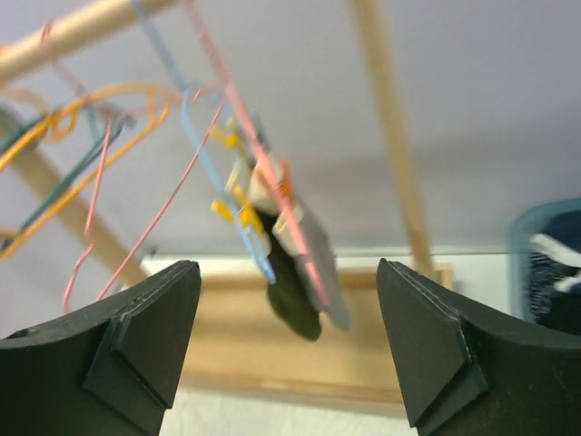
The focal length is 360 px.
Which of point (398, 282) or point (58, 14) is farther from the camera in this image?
point (58, 14)

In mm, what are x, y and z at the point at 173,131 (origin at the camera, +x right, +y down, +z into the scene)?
(-238, -177, 737)

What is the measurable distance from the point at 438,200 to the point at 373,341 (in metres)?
0.275

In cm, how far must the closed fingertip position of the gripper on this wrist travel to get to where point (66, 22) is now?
37.5

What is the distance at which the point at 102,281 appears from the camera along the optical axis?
93.8cm

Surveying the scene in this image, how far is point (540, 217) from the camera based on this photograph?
57.3cm

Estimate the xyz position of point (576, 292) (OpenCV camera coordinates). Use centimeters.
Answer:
(39.2, 10.4, 48.2)

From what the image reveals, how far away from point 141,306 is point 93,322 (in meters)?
0.016

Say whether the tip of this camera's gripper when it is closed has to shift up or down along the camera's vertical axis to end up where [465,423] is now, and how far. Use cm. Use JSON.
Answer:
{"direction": "down", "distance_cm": 2.6}

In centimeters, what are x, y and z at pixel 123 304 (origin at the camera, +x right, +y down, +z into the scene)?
(-4.3, 2.3, 9.3)

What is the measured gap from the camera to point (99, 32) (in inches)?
14.05

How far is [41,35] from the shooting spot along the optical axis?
1.235 feet

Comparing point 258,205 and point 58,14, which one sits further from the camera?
point 58,14

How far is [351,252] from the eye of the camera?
77.8cm

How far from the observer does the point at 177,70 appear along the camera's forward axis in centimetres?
61.6

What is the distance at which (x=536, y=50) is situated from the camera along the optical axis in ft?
1.433

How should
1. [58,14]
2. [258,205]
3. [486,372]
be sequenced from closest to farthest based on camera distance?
[486,372] → [258,205] → [58,14]

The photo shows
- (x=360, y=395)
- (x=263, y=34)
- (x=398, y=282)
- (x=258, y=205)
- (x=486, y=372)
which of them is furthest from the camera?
(x=263, y=34)

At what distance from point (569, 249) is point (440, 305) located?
1.978ft

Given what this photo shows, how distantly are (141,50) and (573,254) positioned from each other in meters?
0.777

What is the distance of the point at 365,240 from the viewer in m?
0.780

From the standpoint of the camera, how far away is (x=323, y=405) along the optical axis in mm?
542

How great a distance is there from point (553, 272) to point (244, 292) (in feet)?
1.817

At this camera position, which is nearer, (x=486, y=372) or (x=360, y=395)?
(x=486, y=372)

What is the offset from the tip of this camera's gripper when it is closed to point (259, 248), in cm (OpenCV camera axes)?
(-2.7, 1.3, 20.8)

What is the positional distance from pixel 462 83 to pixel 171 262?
79.4cm

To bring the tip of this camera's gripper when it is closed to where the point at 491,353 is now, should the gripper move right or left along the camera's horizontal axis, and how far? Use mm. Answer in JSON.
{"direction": "right", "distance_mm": 39}
